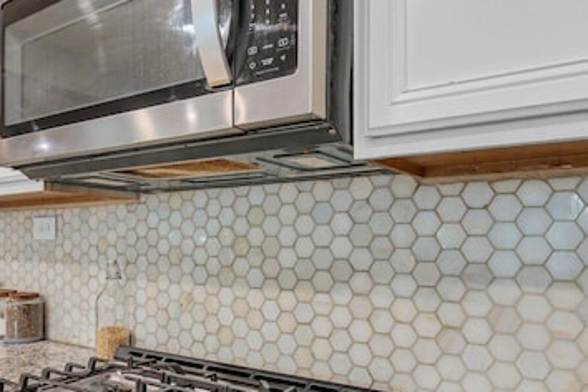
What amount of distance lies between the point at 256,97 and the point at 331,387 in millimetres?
612

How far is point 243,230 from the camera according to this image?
1225mm

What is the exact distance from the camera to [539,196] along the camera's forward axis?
923mm

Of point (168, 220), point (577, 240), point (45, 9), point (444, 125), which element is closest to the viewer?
point (444, 125)

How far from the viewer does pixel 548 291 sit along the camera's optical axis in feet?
2.95

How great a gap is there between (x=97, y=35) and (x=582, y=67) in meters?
0.79

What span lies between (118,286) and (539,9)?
1198 mm

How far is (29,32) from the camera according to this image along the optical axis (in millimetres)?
1092

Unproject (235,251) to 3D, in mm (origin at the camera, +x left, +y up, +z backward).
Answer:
(145, -136, -1232)

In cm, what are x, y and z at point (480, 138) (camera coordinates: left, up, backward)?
(-24, 7, -70)

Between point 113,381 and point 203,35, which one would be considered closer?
point 203,35

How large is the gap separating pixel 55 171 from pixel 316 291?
62 cm

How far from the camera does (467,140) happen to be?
71 centimetres

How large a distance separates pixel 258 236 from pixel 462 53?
641 millimetres

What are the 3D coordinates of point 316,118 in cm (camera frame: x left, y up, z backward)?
(-3, 11, -74)

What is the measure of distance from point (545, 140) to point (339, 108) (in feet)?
0.87

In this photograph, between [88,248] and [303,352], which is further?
[88,248]

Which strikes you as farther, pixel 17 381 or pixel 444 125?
pixel 17 381

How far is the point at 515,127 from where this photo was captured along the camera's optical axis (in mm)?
679

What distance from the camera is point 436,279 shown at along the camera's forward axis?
989 millimetres

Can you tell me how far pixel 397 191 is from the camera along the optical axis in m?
1.04

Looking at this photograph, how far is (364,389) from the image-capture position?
1010mm

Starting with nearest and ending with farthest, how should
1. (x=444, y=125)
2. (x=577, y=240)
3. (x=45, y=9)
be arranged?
1. (x=444, y=125)
2. (x=577, y=240)
3. (x=45, y=9)
